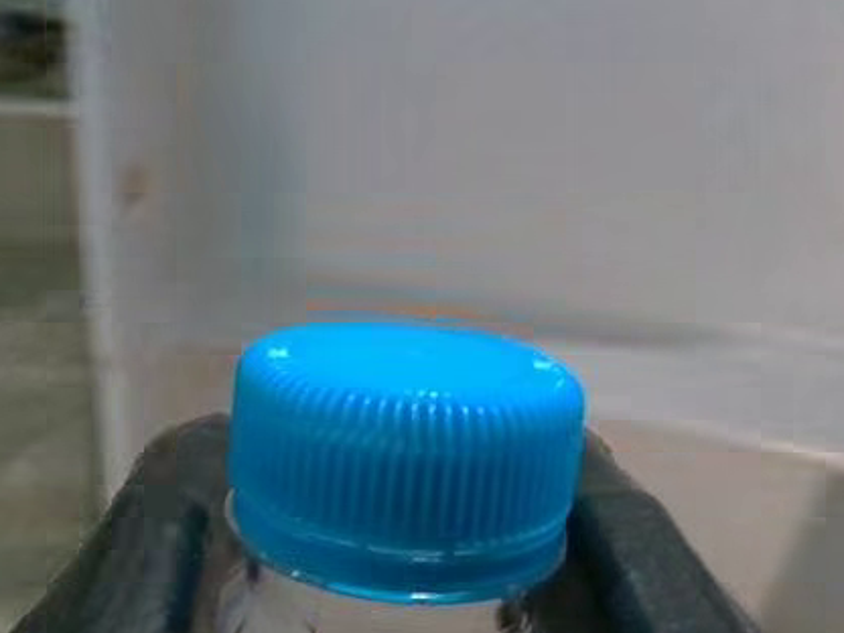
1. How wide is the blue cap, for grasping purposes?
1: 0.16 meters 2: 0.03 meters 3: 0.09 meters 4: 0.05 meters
2
